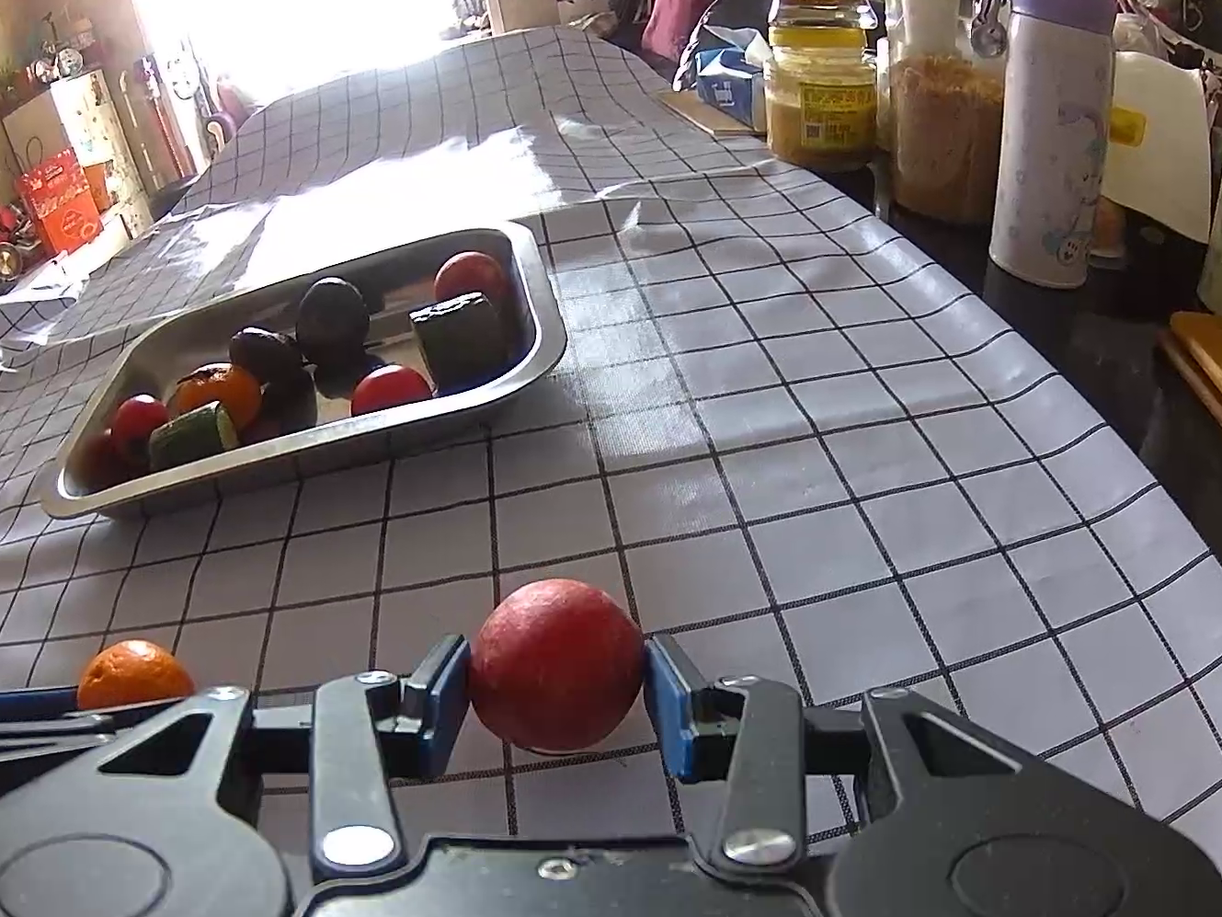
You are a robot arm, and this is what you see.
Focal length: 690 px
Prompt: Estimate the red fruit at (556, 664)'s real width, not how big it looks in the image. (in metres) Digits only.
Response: 0.032

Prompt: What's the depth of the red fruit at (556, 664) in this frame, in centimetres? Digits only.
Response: 12.0

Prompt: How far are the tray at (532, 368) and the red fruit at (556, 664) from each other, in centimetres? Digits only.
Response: 14.9

